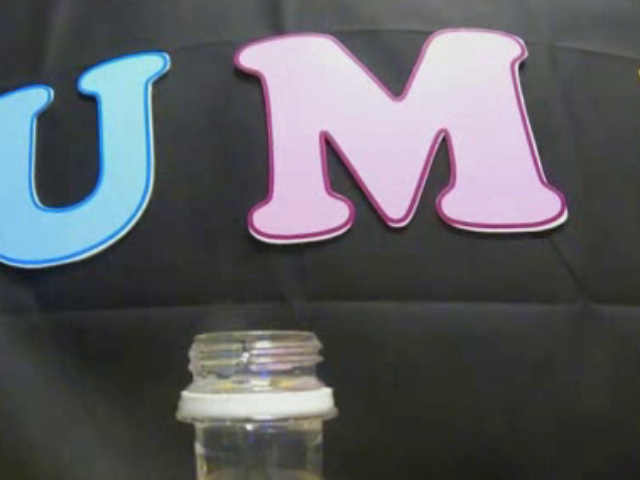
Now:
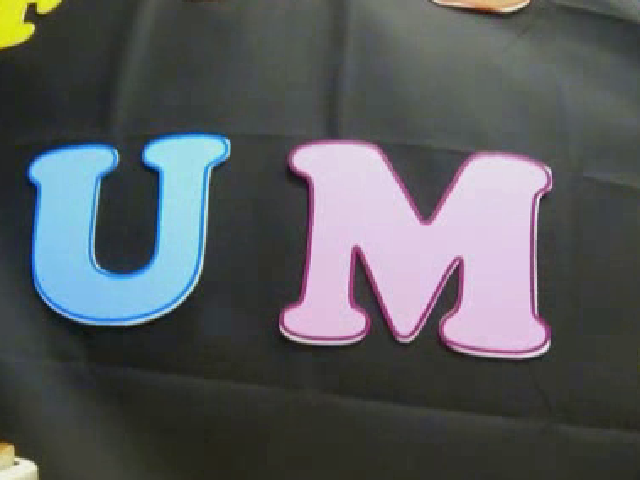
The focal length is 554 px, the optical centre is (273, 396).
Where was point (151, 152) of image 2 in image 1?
[86, 81]
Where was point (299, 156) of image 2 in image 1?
[246, 55]
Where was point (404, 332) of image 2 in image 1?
[396, 215]
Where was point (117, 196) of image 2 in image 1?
[55, 131]
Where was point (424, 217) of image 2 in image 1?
[395, 94]
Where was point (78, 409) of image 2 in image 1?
[36, 364]
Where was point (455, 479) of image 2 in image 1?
[490, 386]
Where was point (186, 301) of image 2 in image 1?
[140, 221]
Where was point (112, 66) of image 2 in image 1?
[41, 15]
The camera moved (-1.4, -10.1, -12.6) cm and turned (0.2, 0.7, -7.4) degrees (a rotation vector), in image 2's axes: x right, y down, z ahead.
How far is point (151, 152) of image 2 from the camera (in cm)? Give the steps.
Match in image 1: (86, 81)
Lens distortion: too large to triangulate
Depth ≈ 70.9 cm
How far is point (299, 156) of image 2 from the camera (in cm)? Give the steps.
Match in image 1: (246, 55)
Lens distortion: too large to triangulate
Depth ≈ 67.0 cm
